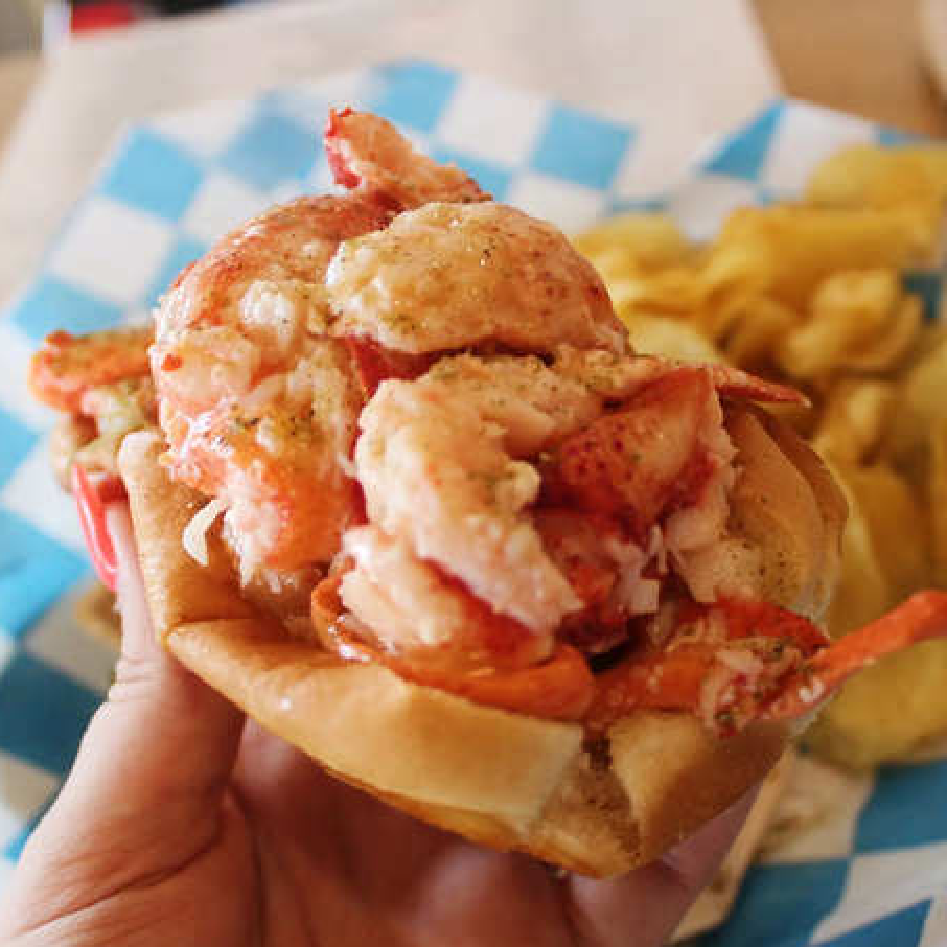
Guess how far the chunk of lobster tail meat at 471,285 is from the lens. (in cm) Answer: It's 24.7 centimetres away.
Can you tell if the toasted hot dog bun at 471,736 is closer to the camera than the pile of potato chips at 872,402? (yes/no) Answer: Yes.
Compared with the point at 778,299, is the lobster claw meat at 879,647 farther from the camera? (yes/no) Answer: No.
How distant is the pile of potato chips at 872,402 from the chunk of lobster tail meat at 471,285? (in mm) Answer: About 167 millimetres, straight-line.
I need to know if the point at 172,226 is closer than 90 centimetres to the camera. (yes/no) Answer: Yes.
